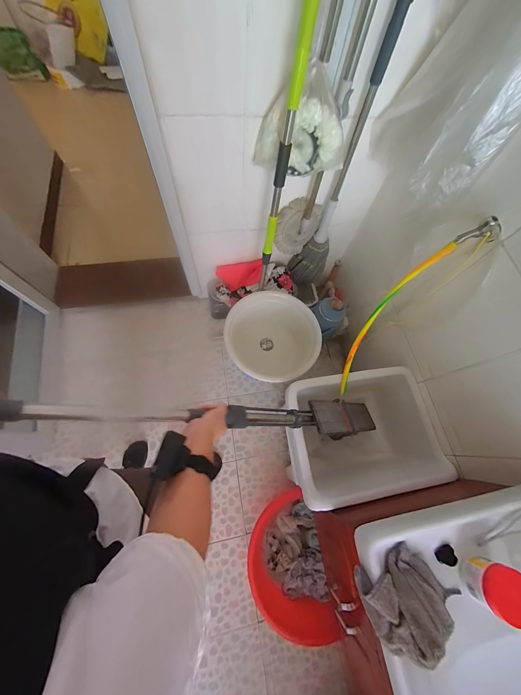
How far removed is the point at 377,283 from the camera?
1243 mm

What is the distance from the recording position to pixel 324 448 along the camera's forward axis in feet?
3.75

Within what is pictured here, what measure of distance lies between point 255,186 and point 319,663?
6.521 feet

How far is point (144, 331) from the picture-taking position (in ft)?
5.08

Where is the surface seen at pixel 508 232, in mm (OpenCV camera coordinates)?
(602, -279, 606)

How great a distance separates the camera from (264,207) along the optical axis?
3.267ft

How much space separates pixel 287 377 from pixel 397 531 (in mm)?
584

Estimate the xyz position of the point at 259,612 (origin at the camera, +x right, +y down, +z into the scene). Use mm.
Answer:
(-6, 1153, 1089)

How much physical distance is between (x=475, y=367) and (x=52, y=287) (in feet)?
6.82

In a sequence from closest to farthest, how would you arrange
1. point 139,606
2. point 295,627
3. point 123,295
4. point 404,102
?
point 139,606, point 404,102, point 295,627, point 123,295

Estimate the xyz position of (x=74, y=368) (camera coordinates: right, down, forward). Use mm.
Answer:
(-1021, 117, 1369)

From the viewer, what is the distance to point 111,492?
1.321 feet

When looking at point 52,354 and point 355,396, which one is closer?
point 355,396

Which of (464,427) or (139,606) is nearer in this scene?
(139,606)

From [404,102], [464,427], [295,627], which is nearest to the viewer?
[404,102]

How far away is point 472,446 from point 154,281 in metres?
1.76

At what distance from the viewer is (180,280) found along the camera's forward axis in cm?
161.5

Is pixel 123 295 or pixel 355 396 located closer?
pixel 355 396

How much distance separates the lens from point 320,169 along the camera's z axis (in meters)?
0.79

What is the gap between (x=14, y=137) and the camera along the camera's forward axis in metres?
1.27

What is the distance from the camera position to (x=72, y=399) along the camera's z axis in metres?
1.27

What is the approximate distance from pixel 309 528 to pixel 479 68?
1605 mm

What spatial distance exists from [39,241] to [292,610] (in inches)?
89.71
